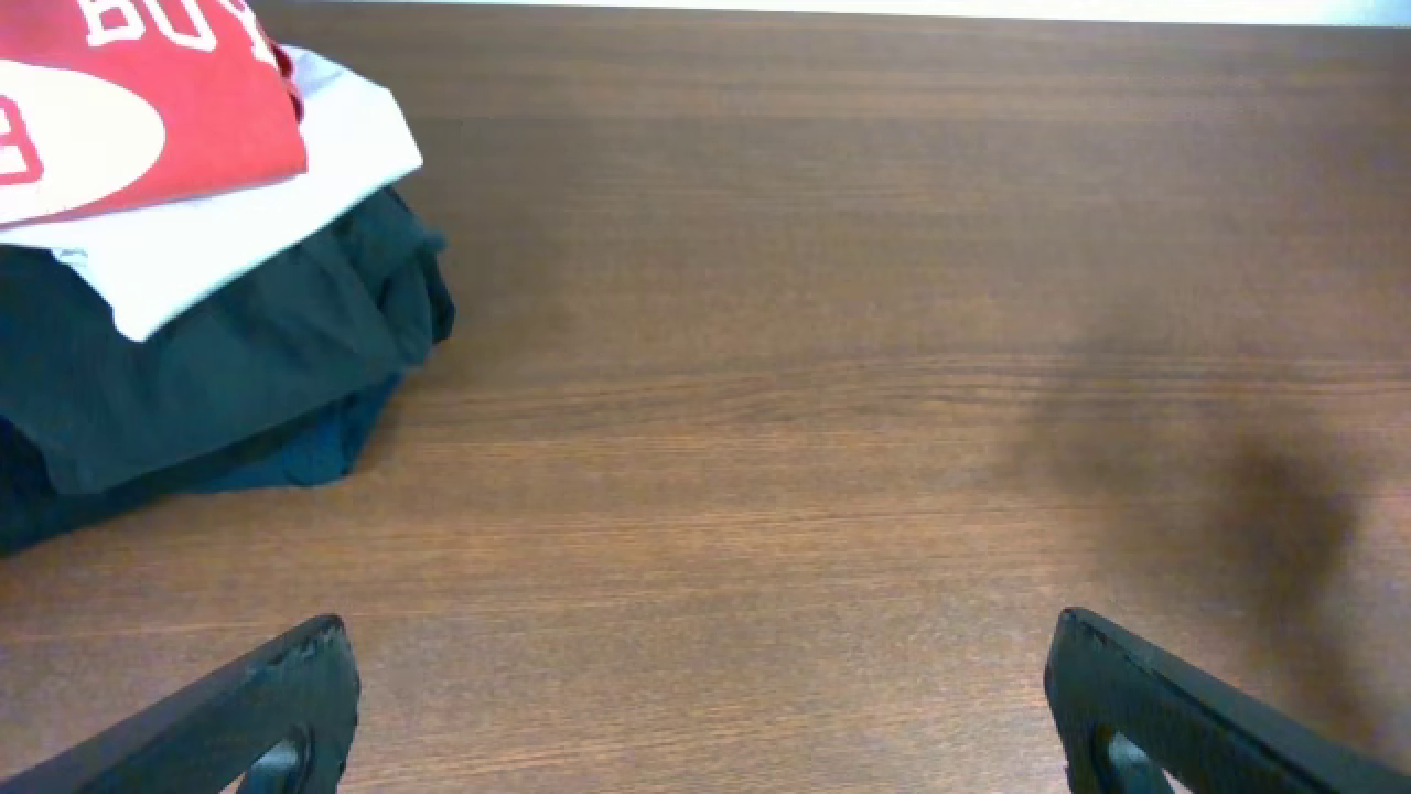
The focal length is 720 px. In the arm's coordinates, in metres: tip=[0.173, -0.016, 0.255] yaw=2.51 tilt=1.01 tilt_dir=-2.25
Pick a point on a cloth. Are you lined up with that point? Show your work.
Cloth: pixel (159, 254)
Going straight down, the gripper lands at: (654, 779)
Offset right in the image ≈ -0.204 m
Offset up in the image ≈ 0.168 m
Image right, in the arm's axes = (cos(yaw), sin(yaw)) = (cos(2.51), sin(2.51)) = (-0.807, 0.590)
Image up, in the arm's axes = (-sin(yaw), cos(yaw)) = (-0.590, -0.807)
Move = offset right · image right + offset up · image up = -0.204 · (-0.807, 0.590) + 0.168 · (-0.590, -0.807) = (0.066, -0.256) m
Goal = tip + move = (0.173, -0.016) + (0.066, -0.256) = (0.239, -0.272) m
Distance to move = √(0.066² + (-0.256)²) = 0.264 m
Lined up (within 0.02 m)? 0.264 ≥ 0.02, so no
